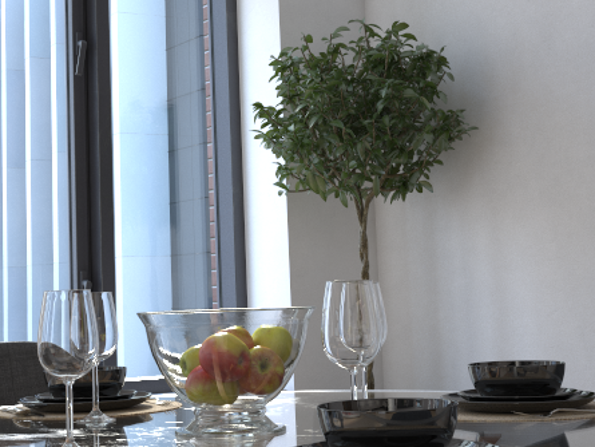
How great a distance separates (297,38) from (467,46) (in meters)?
0.75

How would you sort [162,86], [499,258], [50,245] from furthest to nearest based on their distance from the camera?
[162,86], [50,245], [499,258]

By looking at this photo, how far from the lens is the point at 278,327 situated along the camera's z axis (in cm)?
174

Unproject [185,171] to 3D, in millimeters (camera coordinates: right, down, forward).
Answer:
(-490, -225, 5148)

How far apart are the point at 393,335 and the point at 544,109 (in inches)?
48.8

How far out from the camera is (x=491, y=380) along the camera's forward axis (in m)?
1.98

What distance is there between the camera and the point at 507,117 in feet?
14.6

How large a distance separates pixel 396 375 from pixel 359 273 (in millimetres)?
446

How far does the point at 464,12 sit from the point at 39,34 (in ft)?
5.67

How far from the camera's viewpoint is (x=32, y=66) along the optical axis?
4.79 m

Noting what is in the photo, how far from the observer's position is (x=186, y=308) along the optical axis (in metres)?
5.10

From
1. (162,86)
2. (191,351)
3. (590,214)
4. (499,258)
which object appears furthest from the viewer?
(162,86)

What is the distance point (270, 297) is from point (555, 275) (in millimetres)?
1255

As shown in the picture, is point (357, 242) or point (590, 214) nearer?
point (590, 214)

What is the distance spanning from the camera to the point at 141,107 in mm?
5048

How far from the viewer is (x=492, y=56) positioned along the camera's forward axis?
14.8ft

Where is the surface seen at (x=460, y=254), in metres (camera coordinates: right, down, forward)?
(0.63, 0.12, 4.66)

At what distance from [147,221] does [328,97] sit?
44.4 inches

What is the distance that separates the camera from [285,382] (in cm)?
180

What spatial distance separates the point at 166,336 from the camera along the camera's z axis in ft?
5.74

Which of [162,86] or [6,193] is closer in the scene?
[6,193]

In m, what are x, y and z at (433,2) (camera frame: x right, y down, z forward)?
(0.55, -0.89, 4.78)

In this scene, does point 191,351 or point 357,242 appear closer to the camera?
point 191,351
